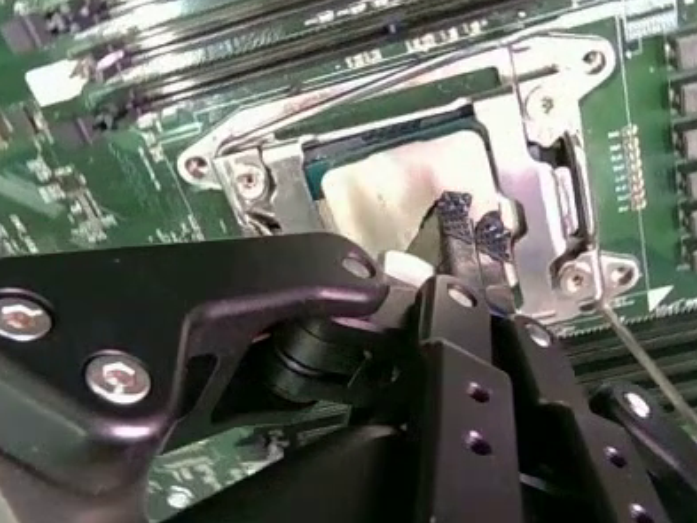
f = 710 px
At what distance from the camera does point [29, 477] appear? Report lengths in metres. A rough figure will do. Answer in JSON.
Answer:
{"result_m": 0.07}
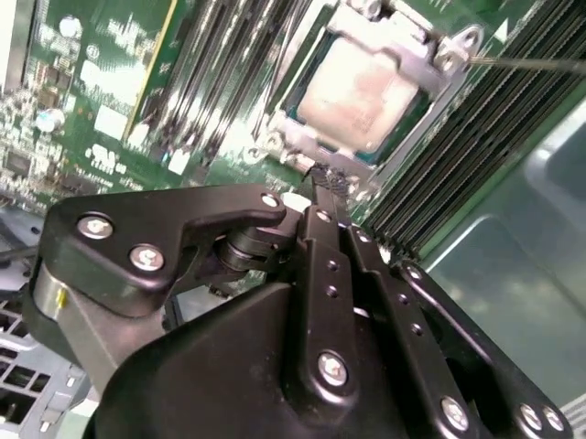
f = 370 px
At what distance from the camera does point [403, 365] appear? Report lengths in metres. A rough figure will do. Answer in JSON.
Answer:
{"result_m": 0.07}
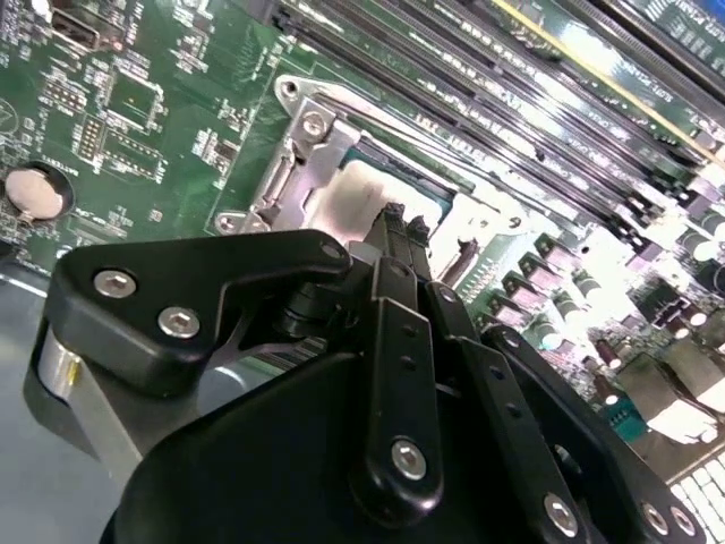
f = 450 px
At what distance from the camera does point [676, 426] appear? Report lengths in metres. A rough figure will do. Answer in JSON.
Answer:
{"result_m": 0.18}
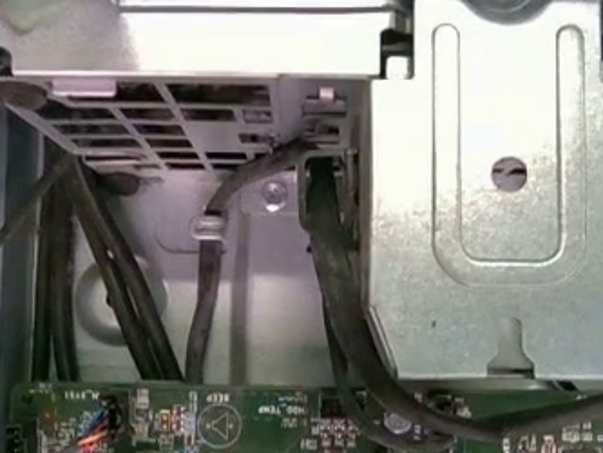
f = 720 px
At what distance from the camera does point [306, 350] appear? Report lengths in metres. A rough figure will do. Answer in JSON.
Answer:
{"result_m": 0.22}
